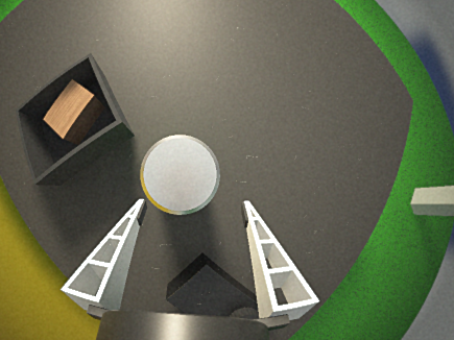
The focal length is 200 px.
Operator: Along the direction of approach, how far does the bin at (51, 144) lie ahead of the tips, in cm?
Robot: About 12.0cm
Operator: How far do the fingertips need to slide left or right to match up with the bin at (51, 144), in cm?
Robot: Left 24.9cm
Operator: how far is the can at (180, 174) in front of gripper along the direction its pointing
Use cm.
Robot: About 2.8cm
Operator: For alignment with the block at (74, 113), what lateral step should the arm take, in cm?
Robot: Left 17.1cm
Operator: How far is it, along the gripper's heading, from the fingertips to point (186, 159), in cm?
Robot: About 3.7cm
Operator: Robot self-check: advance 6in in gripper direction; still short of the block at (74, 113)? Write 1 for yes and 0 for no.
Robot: 0
